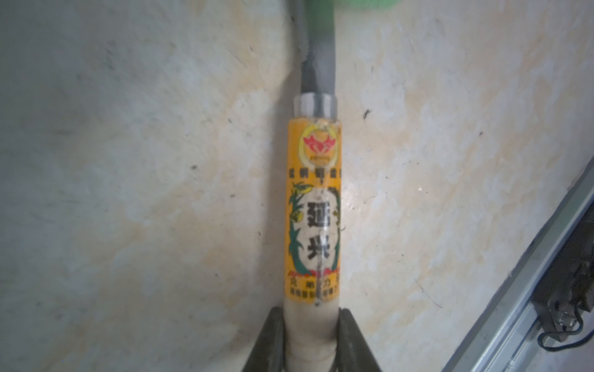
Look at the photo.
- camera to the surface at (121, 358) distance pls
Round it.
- 7 cm
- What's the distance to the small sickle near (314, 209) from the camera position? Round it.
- 7 cm
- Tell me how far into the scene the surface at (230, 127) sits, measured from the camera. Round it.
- 8 cm
